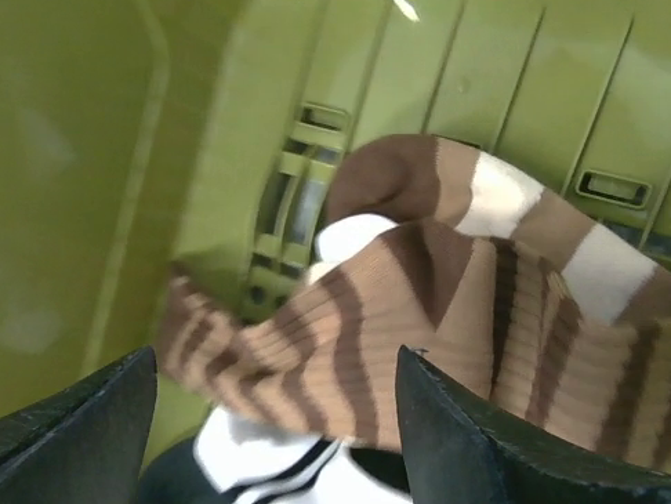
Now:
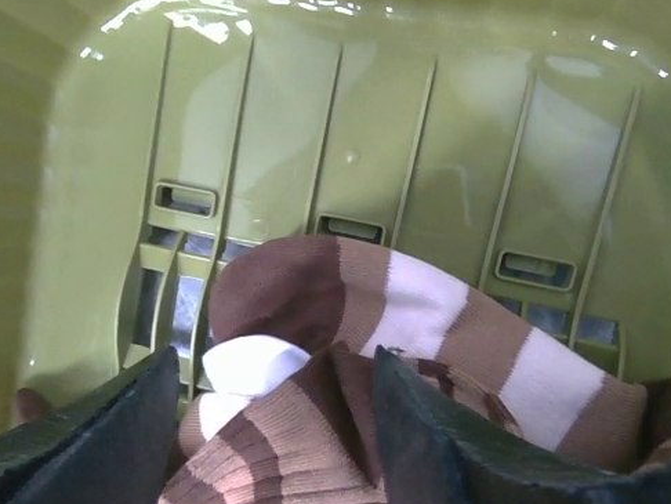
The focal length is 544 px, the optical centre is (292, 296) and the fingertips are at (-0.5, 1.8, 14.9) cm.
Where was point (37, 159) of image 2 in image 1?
[213, 82]
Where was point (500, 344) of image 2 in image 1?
[566, 233]
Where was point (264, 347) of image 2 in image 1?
[369, 222]
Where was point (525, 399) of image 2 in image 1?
[582, 282]
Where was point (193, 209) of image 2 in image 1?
[328, 125]
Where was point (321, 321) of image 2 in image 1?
[417, 210]
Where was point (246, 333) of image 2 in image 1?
[356, 213]
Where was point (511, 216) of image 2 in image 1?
[595, 142]
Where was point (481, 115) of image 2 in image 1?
[577, 56]
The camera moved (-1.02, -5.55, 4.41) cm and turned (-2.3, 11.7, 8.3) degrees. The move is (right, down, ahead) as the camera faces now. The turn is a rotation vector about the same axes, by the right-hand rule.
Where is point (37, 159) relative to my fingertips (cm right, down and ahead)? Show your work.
Match in image 1: (213, 82)
Lens distortion: small
With the camera's turn undone = (213, 82) rotated by (2.3, -11.7, -8.3) degrees = (57, 66)
Shift in y = 66 - 159 = -93 px
Pixels from centre = 66 - 296 = -230 px
Depth = (focal length * move down - pixels from centre * move ahead) / shift = (544 * (-5.55) - (-230) * 4.41) / (-93) = (-3019.2 - (-1014.3)) / (-93) = -2004.9 / (-93) = 21.6 cm
Right of the camera = (x - centre x) * depth / focal length = (37 - 292) * 21.6 / 544 = -10.1 cm
Down from the camera = (y - centre y) * depth / focal length = (159 - 296) * 21.6 / 544 = -5.4 cm
Offset = (right, down, depth) - fingertips = (-10.1, -5.4, 21.6) - (-0.5, 1.8, 14.9) = (-9.6, -7.2, 6.7) cm
If I closed now, would that point be between the fingertips? no
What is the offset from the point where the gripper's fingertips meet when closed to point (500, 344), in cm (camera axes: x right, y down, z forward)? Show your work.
Match in image 1: (566, 233)
Lens distortion: small
With the camera's turn undone = (566, 233) rotated by (2.3, -11.7, -8.3) degrees = (427, 188)
Shift in y = 188 - 344 = -156 px
Pixels from centre = 188 - 296 = -108 px
Depth = (focal length * move down - pixels from centre * move ahead) / shift = (544 * (-5.55) - (-108) * 4.41) / (-156) = (-3019.2 - (-476.28)) / (-156) = -2542.92 / (-156) = 16.3 cm
Right of the camera = (x - centre x) * depth / focal length = (500 - 292) * 16.3 / 544 = 6.2 cm
Down from the camera = (y - centre y) * depth / focal length = (344 - 296) * 16.3 / 544 = 1.4 cm
Offset = (right, down, depth) - fingertips = (6.2, 1.4, 16.3) - (-0.5, 1.8, 14.9) = (6.7, -0.4, 1.4) cm
If I closed now, would that point be between the fingertips? no
